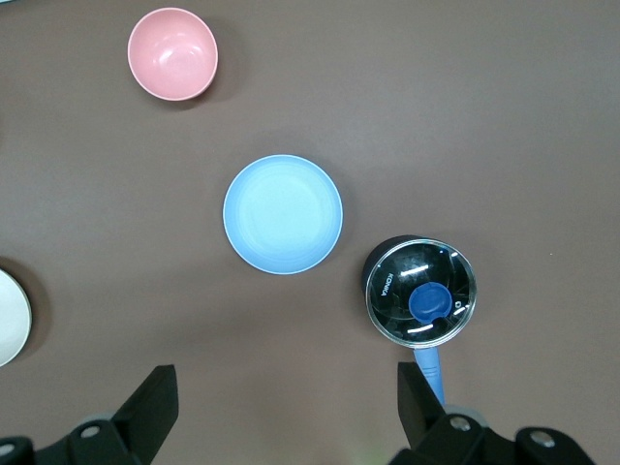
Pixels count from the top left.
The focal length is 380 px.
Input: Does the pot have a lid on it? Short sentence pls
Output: Yes, the pot has a glass lid on it.
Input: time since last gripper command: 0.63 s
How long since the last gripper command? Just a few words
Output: 0.63 s
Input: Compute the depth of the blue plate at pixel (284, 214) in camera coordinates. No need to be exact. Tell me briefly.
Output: 25 in or so.
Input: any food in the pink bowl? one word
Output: No
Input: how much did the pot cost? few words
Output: Can't tell from the photo
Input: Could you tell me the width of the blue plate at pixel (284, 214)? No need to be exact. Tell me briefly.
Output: I'd estimate 8 in.
